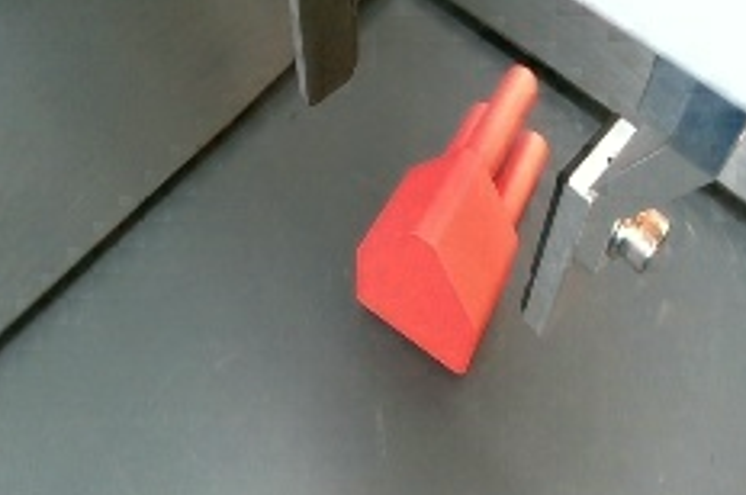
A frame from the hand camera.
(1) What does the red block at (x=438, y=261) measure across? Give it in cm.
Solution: 4.9 cm
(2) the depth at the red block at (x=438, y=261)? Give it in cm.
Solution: 17.5 cm
